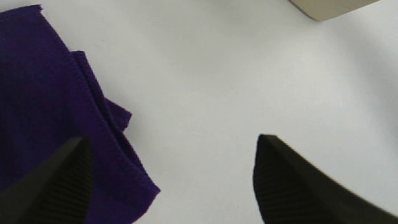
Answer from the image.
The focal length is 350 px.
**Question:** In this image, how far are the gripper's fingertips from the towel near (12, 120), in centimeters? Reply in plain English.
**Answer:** I estimate 12.5 centimeters.

